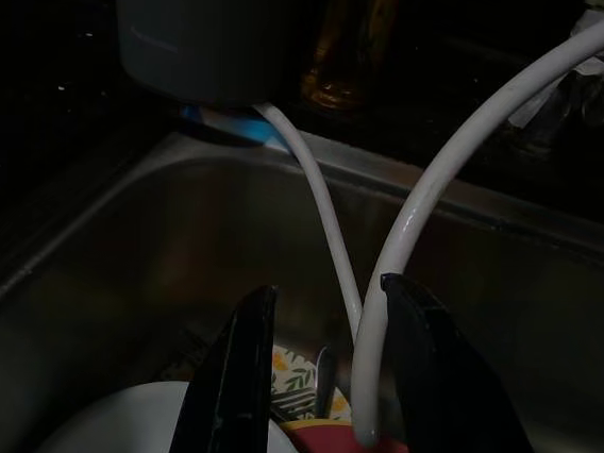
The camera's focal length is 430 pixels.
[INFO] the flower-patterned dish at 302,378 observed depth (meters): 0.336
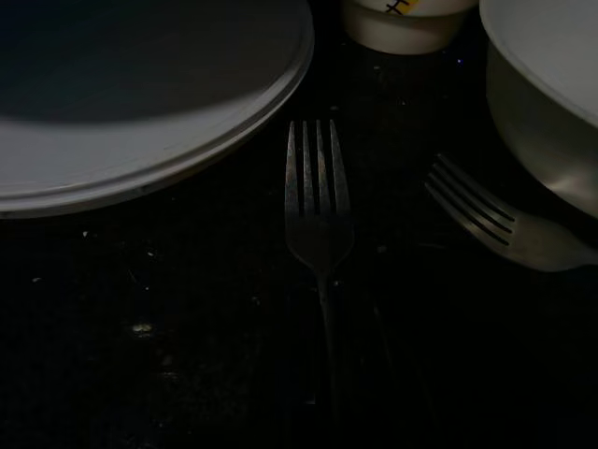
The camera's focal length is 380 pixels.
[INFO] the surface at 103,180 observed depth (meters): 0.123
